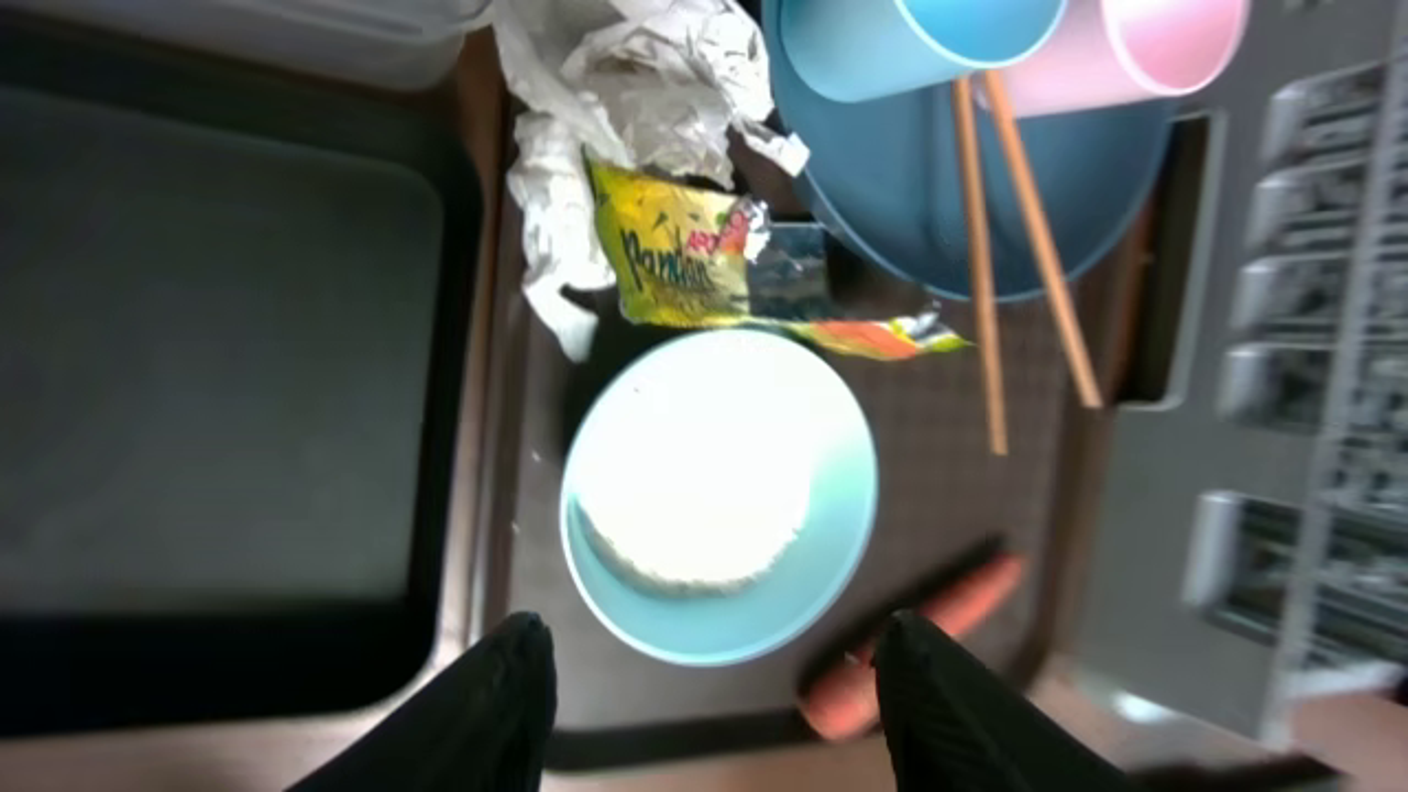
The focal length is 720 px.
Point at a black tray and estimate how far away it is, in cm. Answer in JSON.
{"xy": [243, 210], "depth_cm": 22.5}
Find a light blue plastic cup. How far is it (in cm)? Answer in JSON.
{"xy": [867, 47], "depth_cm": 23.6}
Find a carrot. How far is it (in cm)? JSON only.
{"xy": [839, 705], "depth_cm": 31.1}
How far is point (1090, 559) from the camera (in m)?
0.392
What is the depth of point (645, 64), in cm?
22.2
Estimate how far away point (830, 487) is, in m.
0.283
